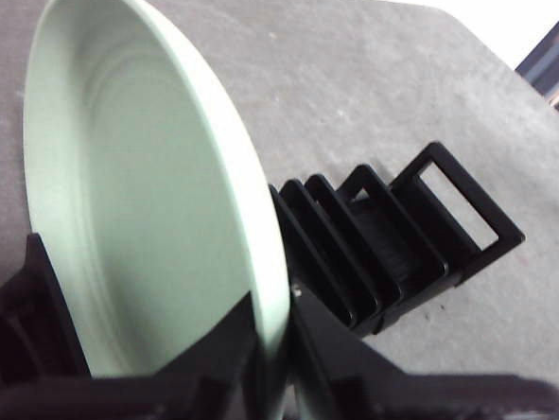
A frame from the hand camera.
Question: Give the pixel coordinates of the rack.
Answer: column 394, row 234

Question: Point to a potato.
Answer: not visible

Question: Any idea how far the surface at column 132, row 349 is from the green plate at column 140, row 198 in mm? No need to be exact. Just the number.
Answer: 80

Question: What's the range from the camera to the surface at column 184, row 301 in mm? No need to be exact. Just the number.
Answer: 176

